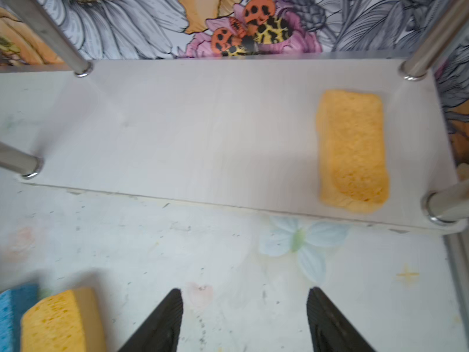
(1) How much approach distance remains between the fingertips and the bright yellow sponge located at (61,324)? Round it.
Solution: 7 cm
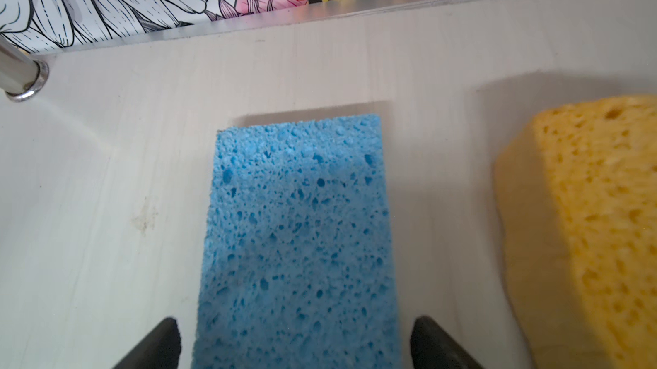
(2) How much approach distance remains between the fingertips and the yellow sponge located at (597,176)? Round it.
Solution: 1 cm
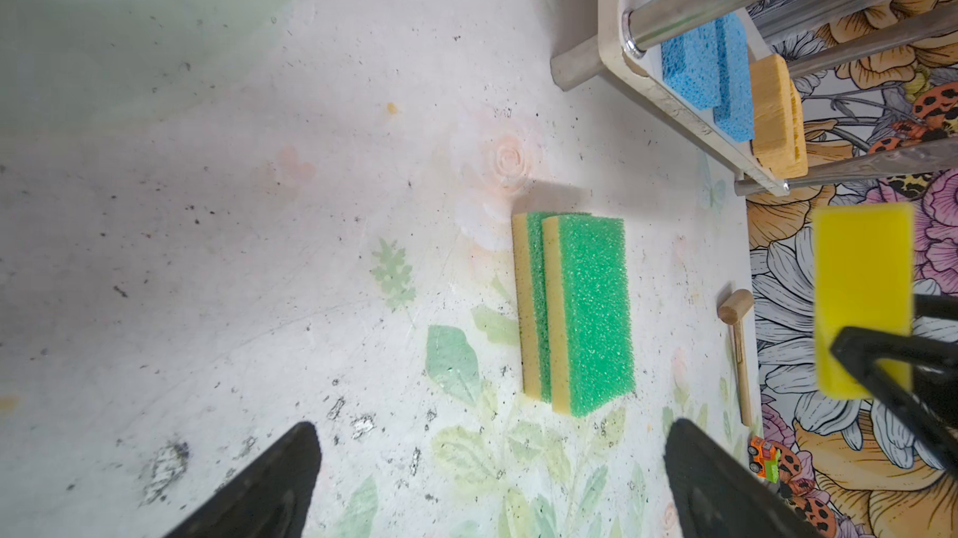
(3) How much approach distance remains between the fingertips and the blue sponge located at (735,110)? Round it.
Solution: 30 cm
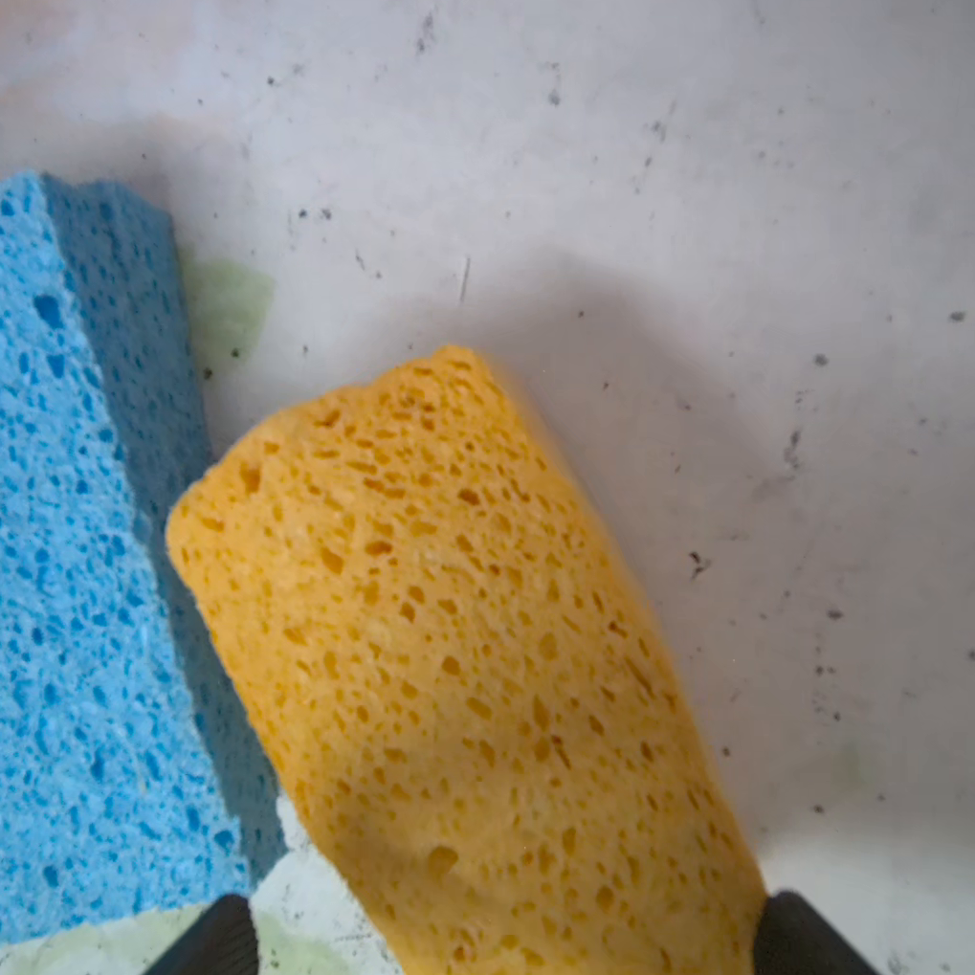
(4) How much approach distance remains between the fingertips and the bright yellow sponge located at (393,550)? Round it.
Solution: 3 cm
